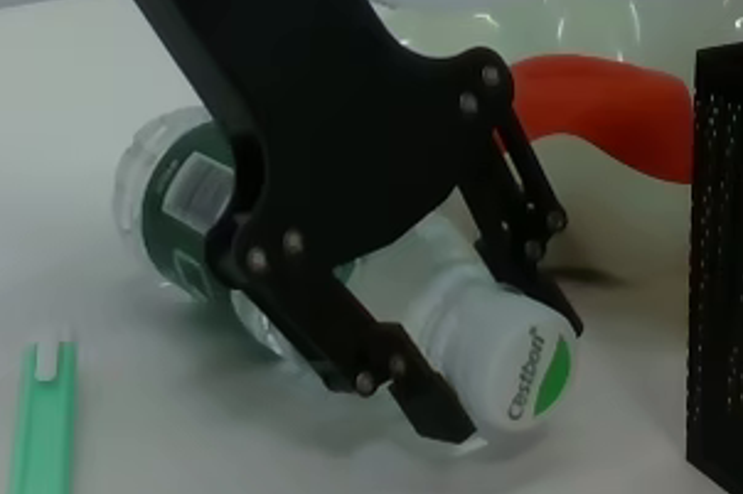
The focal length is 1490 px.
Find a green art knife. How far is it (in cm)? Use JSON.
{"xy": [35, 478], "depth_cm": 37.6}
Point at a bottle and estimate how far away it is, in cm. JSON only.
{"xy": [168, 217], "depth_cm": 44.4}
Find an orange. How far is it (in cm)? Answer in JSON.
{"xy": [606, 109], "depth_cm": 46.9}
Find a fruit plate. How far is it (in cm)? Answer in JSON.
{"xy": [643, 15], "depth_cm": 61.7}
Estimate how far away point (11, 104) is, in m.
0.70
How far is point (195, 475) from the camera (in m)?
0.39
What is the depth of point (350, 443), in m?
0.40
